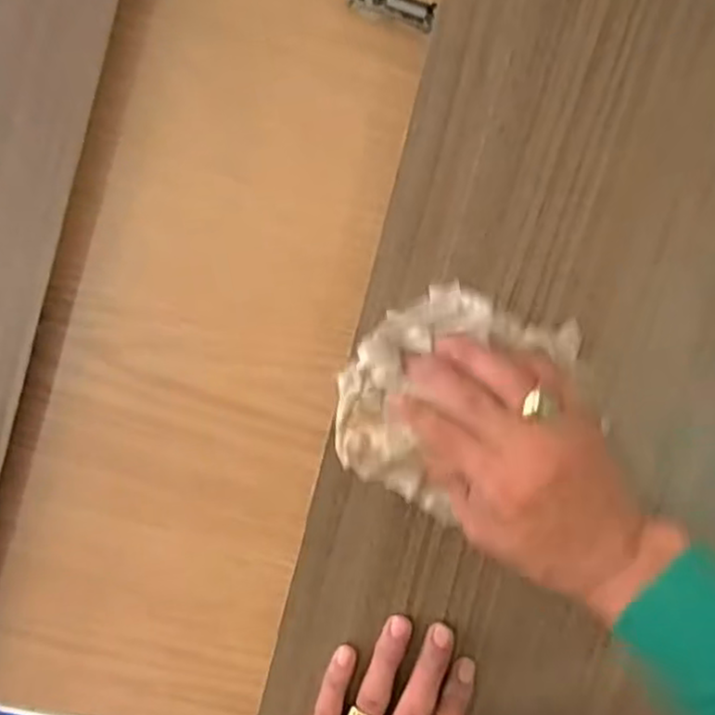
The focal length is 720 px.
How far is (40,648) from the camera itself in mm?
494

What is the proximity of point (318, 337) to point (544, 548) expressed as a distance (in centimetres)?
19.2

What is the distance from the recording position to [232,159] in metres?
0.459

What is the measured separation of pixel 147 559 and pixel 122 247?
221 millimetres

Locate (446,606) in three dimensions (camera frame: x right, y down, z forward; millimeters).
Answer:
(60, 173, 491)

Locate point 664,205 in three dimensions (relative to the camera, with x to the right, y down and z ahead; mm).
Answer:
(190, -93, 463)

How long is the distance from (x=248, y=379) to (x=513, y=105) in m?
0.237

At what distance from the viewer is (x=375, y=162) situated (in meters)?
0.465

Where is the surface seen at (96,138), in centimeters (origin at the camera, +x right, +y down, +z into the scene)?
(-16.0, -13.3, 43.5)

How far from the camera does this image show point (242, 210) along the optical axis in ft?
1.531

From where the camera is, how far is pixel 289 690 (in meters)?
0.483

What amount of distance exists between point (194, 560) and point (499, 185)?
32.9cm

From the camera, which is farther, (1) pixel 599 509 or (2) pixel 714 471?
(2) pixel 714 471

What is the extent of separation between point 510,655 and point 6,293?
414 millimetres

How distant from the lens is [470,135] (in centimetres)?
43.9

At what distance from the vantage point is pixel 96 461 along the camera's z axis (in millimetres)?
477

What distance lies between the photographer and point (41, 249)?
1.394ft

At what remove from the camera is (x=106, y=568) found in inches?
19.50

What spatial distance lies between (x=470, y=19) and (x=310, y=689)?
0.439m

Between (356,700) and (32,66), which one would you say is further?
(356,700)

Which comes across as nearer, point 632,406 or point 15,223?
point 15,223
